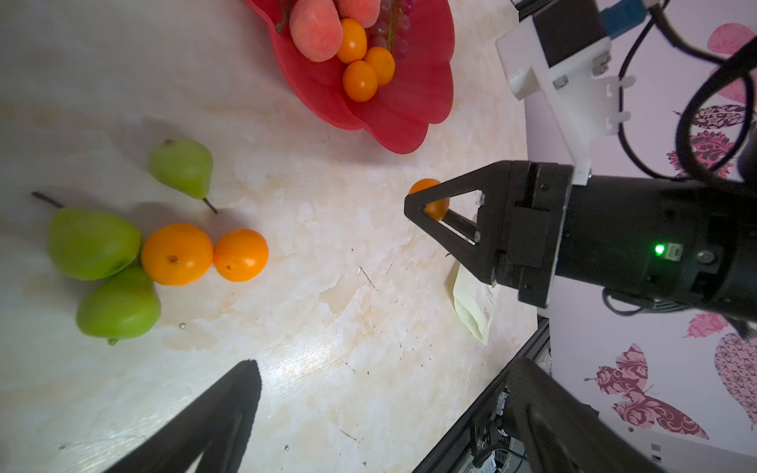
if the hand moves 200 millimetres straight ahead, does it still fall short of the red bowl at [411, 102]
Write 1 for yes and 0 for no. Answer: 1
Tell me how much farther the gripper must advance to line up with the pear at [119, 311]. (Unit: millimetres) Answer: 36 millimetres
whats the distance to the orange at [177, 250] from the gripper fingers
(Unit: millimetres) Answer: 126 millimetres
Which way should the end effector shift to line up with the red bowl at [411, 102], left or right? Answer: right
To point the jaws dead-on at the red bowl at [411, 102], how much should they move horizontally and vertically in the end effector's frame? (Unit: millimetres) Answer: right: 36 millimetres; up: 71 millimetres
